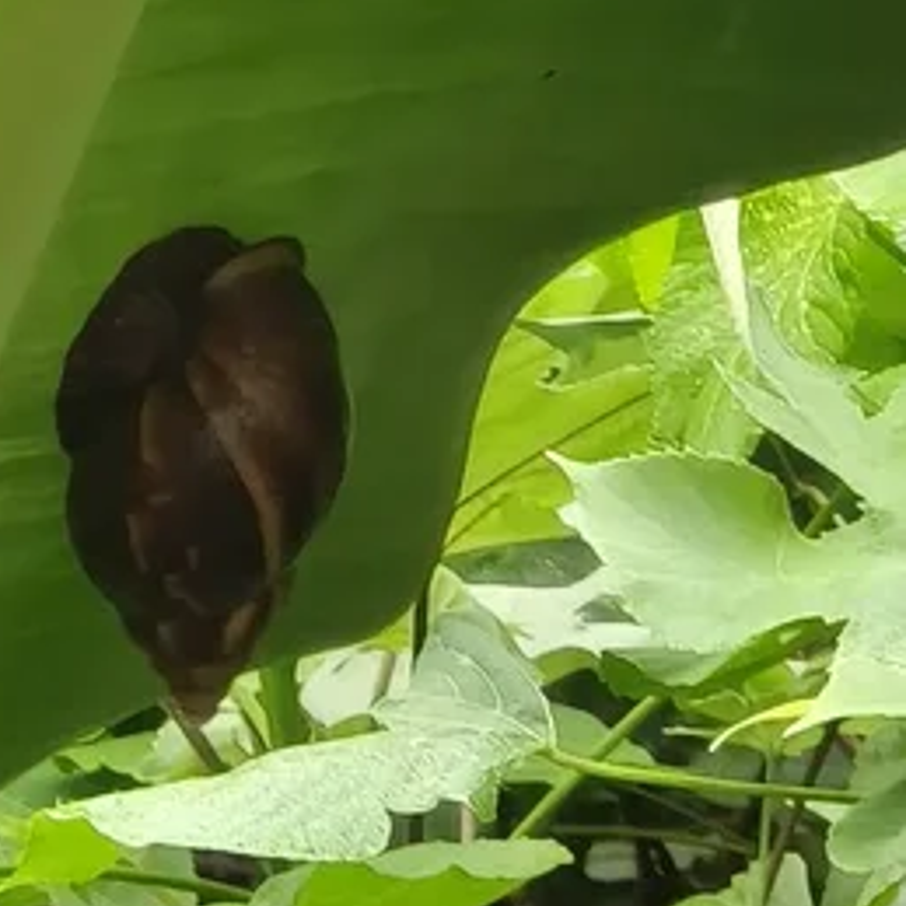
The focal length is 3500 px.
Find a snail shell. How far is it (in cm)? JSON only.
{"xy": [201, 446], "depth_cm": 52.1}
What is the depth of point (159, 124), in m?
0.512
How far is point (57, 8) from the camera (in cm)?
48.4
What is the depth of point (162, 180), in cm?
51.6
